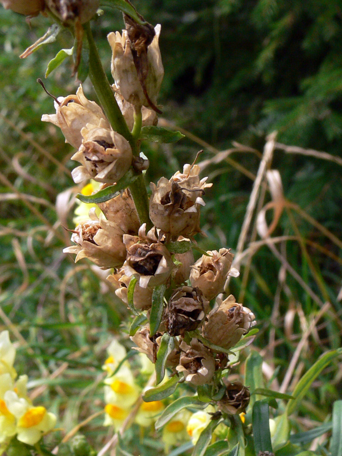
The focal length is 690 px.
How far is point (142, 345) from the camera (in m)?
0.114
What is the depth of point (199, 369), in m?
0.105
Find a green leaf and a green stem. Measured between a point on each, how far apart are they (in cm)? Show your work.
Green leaf: at (111, 189), depth ≈ 10.0 cm
Green stem: at (117, 122), depth ≈ 10.0 cm
Difference in the image plane ≈ 1.0 cm
Depth difference = 10.0 − 10.0 = 0.0 cm
Distance = √(difference in the image plane² + depth difference²) = √(1.0² + 0.0²) = 1.0 cm
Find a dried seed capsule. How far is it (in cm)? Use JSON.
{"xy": [178, 202], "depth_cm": 10.1}
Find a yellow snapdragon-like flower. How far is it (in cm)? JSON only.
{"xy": [29, 418], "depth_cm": 13.5}
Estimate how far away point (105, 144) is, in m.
0.097
